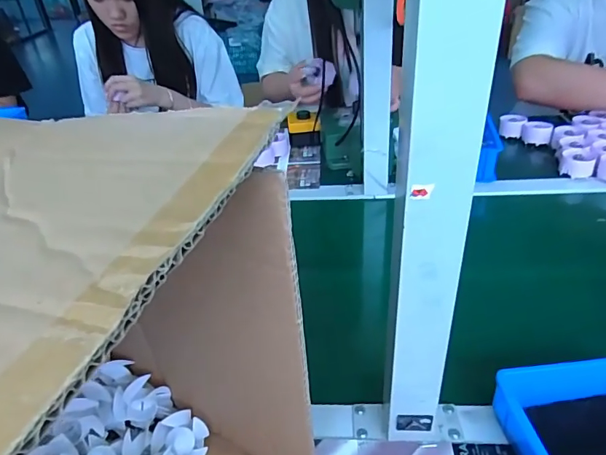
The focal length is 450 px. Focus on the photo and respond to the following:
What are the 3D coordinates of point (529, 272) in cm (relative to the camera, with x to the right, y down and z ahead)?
(60.2, 11.9, 120.7)

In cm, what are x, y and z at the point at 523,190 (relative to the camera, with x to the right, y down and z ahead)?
(39.4, -6.6, 81.2)

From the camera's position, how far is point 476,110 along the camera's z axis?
0.786ft

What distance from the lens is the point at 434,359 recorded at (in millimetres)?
349

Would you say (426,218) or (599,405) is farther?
(599,405)

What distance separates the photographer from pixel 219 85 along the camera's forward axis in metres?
1.25

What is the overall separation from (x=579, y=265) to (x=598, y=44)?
49.9 centimetres

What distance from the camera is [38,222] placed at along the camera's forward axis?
0.552 feet

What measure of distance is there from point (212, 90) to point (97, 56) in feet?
0.98

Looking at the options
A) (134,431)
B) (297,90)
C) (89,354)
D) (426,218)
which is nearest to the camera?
(89,354)

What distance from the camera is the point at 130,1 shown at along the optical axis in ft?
3.34

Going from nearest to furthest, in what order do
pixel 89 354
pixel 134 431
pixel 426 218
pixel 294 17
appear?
1. pixel 89 354
2. pixel 426 218
3. pixel 134 431
4. pixel 294 17

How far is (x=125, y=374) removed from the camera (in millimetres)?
409

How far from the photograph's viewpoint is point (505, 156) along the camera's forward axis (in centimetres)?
93.5

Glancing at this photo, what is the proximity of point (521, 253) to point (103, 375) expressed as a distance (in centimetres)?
111.0

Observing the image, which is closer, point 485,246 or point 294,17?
point 294,17

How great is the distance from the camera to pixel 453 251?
0.29 meters

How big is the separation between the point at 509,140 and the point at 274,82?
1.878 feet

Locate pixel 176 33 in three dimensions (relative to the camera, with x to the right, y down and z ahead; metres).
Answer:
(-0.320, -0.491, 1.147)

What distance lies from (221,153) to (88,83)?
1.28m

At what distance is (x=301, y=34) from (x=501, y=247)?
2.530ft

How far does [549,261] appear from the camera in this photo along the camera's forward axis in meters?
1.16

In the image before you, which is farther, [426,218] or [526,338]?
[526,338]
